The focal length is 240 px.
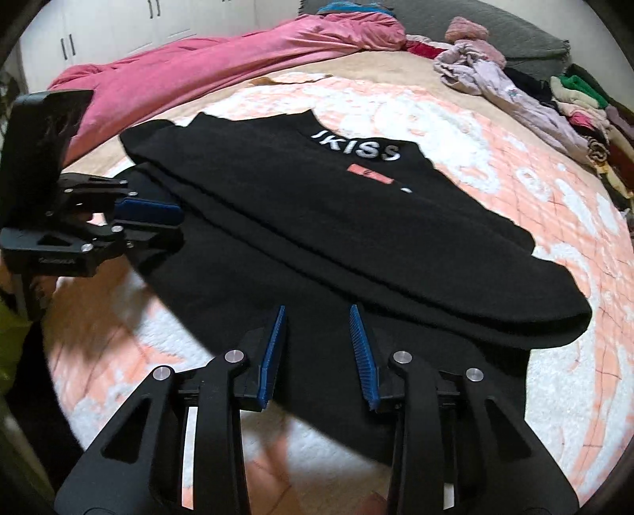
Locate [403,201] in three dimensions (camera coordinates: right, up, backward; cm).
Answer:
(5.4, 3.2, -14.4)

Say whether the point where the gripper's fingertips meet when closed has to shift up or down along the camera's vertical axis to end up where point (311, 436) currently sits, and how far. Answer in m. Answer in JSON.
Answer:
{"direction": "down", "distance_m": 0.058}

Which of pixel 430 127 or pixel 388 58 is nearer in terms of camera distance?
pixel 430 127

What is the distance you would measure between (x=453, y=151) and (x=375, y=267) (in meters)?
0.243

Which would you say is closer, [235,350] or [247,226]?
[235,350]

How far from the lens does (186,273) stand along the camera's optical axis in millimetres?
151

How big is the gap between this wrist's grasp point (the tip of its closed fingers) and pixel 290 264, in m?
0.038

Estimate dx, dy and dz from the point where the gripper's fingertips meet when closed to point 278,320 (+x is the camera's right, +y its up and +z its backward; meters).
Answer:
(-0.018, 0.007, 0.026)

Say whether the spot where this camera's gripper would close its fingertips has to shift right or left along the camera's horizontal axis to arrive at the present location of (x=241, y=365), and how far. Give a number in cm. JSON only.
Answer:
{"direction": "left", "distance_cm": 2.6}

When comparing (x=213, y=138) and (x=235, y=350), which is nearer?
(x=235, y=350)

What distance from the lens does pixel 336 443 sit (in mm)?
96

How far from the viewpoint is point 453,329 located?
4.43 inches

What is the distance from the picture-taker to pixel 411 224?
13.7 centimetres

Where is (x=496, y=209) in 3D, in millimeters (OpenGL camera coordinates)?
(187, 44, -202)

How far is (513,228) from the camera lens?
154 mm

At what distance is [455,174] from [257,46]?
0.696 meters

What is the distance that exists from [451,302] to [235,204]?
0.505 feet

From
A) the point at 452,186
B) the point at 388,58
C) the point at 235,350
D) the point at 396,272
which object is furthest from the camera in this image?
the point at 388,58

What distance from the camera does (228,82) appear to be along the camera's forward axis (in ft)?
1.732

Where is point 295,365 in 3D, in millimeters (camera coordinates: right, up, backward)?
(-11, -58, -116)

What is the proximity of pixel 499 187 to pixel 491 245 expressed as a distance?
0.161 meters

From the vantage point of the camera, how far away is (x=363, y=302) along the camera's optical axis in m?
0.129

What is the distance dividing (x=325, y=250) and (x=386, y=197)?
5.1 cm

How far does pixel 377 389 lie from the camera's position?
65 millimetres

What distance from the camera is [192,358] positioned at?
0.125m

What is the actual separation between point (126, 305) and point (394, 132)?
35.7 cm

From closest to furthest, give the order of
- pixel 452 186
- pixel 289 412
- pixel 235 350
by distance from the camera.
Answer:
1. pixel 235 350
2. pixel 289 412
3. pixel 452 186
